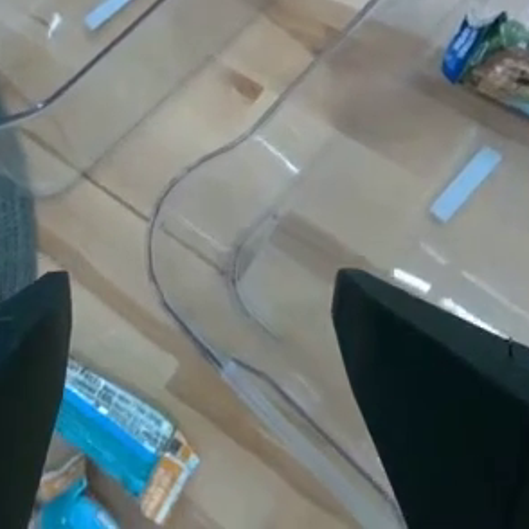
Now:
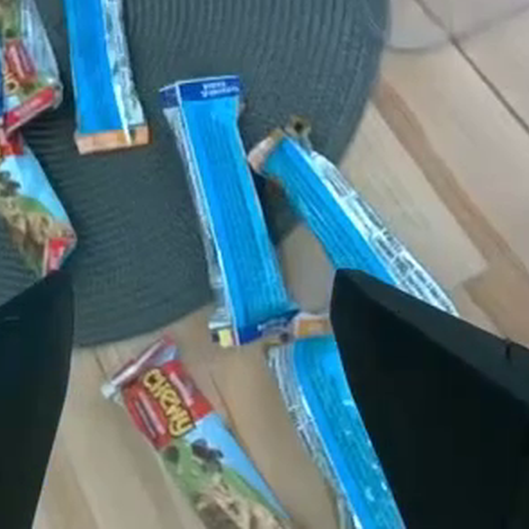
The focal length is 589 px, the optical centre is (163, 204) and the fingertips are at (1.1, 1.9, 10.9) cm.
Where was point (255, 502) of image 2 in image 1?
out of view
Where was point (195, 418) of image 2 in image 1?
out of view
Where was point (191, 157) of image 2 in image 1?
out of view
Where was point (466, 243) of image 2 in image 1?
[155, 350]
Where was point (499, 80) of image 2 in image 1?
[131, 197]
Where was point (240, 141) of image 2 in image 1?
out of view
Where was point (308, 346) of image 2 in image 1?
[56, 506]
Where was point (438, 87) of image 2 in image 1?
[86, 219]
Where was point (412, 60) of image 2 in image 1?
[59, 201]
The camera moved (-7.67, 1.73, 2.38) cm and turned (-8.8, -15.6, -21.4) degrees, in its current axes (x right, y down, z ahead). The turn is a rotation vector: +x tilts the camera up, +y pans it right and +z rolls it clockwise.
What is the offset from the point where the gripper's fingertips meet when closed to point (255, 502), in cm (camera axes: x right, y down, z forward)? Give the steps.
Same point in image 1: out of view, so can't triangulate
Depth by eye ≈ 26.3 cm
Right of the camera = (x − centre x) × depth / focal length = (255 − 163) × 26.3 / 589 = 4.1 cm
Down from the camera = (y − centre y) × depth / focal length = (502 − 204) × 26.3 / 589 = 13.3 cm
From the fingertips = (right, down, depth) − fingertips = (4.1, 13.3, 26.3) − (1.1, 1.9, 10.9) = (3.0, 11.4, 15.4) cm
Is that point where the fingertips would close? no
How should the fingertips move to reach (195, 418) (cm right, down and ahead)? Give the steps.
Same point in image 1: out of view, so can't triangulate
Depth by eye ≈ 27.1 cm
Right of the camera = (x − centre x) × depth / focal length = (195 − 163) × 27.1 / 589 = 1.5 cm
Down from the camera = (y − centre y) × depth / focal length = (418 − 204) × 27.1 / 589 = 9.8 cm
From the fingertips = (right, down, depth) − fingertips = (1.5, 9.8, 27.1) − (1.1, 1.9, 10.9) = (0.4, 7.9, 16.2) cm
Is that point where the fingertips would close? no
